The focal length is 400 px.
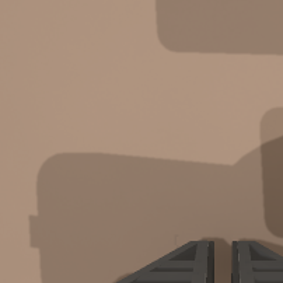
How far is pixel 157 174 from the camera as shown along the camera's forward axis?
10.0 centimetres

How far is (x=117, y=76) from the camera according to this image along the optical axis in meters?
0.102

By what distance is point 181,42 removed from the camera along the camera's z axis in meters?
0.095

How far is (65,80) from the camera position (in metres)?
0.108
